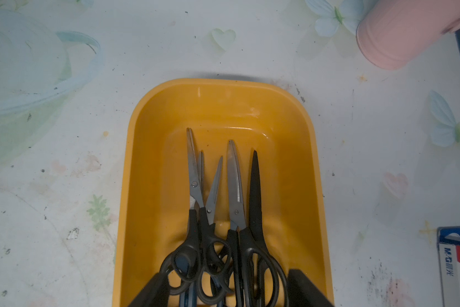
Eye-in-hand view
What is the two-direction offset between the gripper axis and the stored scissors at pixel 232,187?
Move the gripper 10 millimetres to the right and 23 millimetres down.
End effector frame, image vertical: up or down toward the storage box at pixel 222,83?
Shift up.
